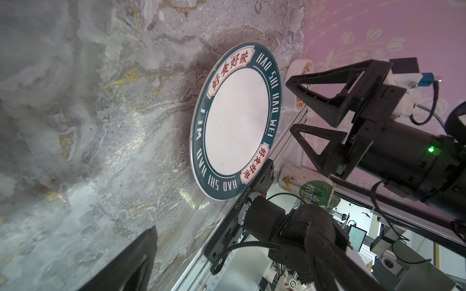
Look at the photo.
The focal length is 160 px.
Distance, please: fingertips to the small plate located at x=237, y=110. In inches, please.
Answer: Looks like 5.6 inches.
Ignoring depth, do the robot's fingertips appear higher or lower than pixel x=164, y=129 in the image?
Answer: The robot's fingertips are lower in the image.
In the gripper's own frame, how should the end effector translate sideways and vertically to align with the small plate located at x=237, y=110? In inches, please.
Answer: Shift 0.4 inches right and 1.2 inches up.
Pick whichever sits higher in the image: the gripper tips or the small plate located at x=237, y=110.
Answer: In the image, the small plate located at x=237, y=110 appears higher than the gripper tips.
